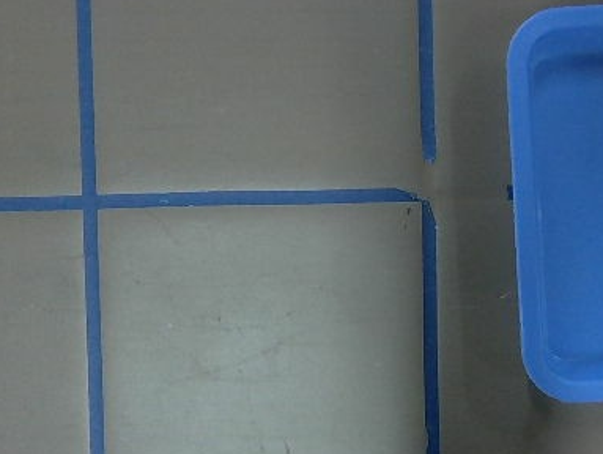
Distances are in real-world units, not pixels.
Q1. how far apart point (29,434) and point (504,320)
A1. approx. 0.351 meters

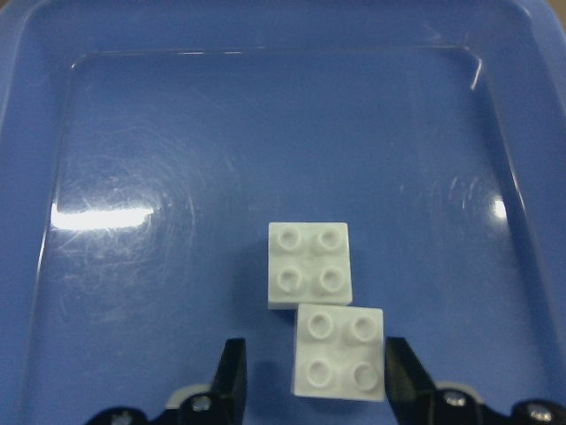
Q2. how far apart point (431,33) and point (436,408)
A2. approx. 0.191 meters

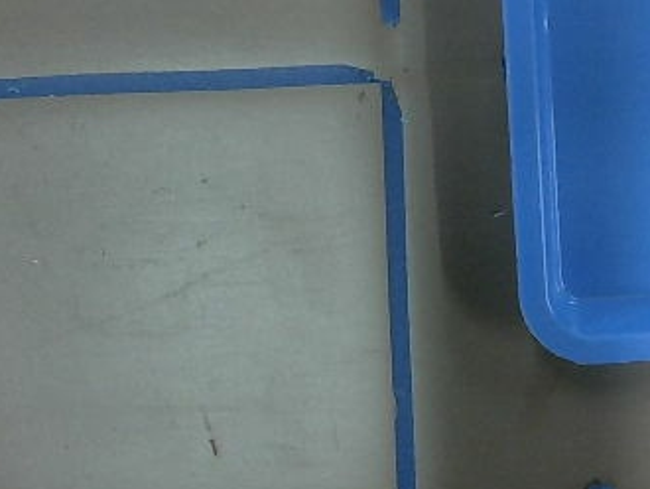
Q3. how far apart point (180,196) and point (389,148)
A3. approx. 0.109 meters

